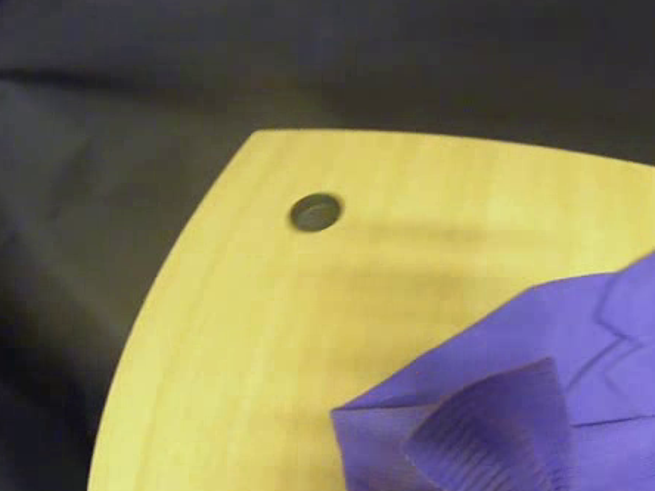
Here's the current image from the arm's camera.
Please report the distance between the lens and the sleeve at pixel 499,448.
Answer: About 142 mm.
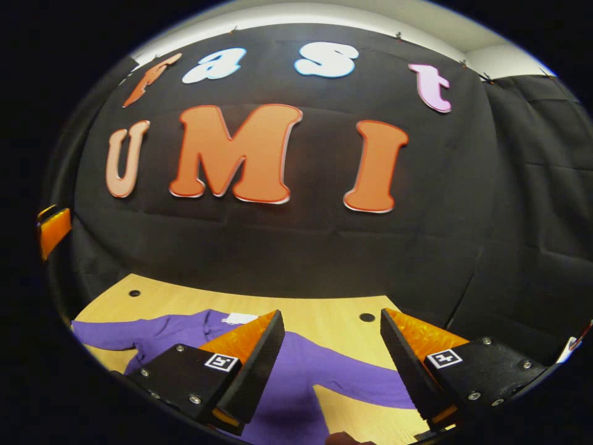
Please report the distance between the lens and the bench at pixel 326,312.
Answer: About 577 mm.
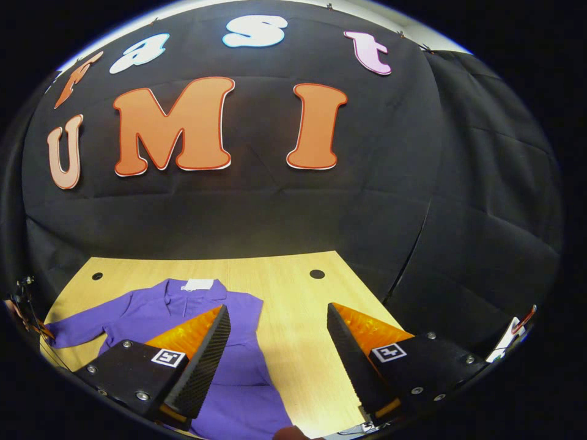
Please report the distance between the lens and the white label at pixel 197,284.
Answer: About 506 mm.
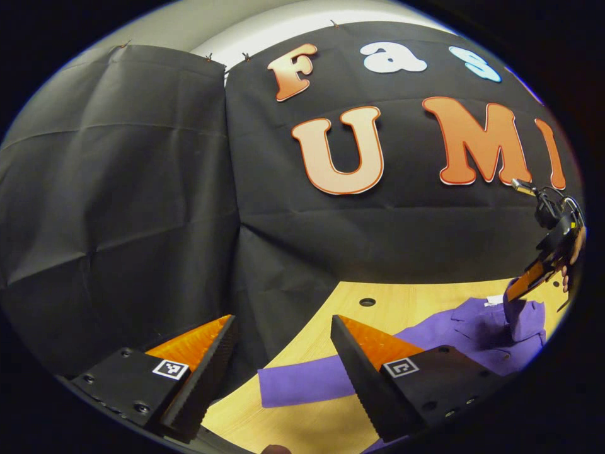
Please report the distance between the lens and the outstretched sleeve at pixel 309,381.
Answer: About 295 mm.
